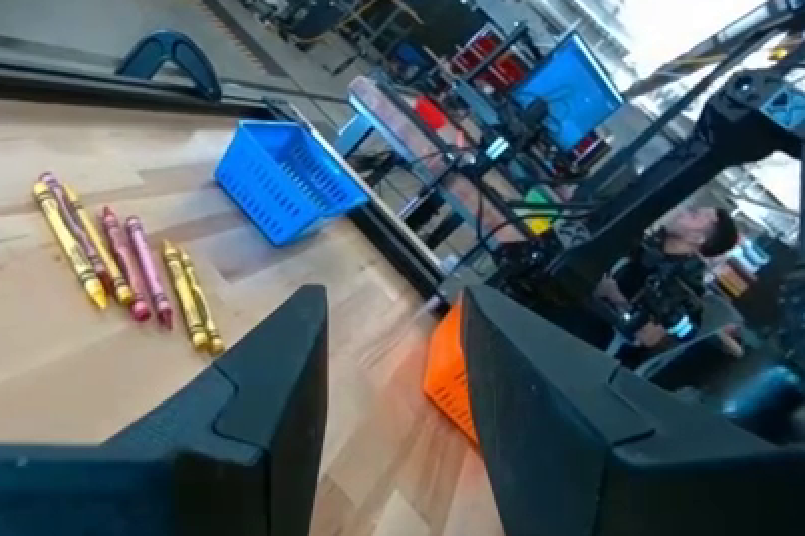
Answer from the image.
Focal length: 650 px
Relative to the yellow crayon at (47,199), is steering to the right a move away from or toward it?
away from

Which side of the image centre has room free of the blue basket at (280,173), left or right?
right

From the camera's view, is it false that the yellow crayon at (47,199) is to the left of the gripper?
no

